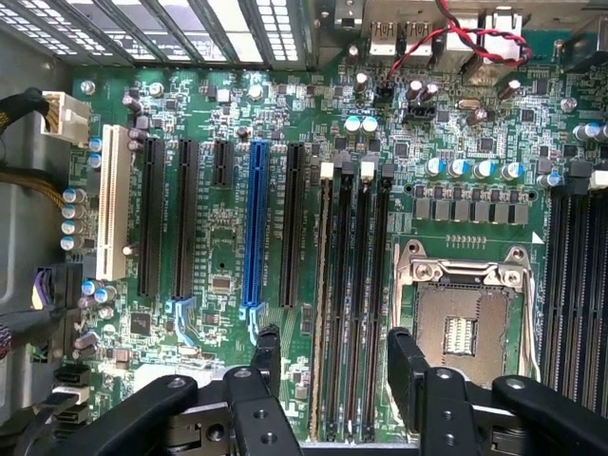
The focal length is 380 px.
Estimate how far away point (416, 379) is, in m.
0.11
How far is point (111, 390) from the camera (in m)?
0.22
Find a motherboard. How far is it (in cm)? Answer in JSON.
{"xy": [228, 190], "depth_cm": 21.3}
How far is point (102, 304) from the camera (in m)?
0.22
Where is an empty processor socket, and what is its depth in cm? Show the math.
Position in the image: (463, 328)
Opposite edges: (416, 330), (504, 338)
Size in the image = √((504 - 416)² + (338 - 330)²) = 88 px
True size ≈ 4.7 cm
Depth = focal length × true size / size in the image = 380 × 4.7 / 88 = 20.3 cm
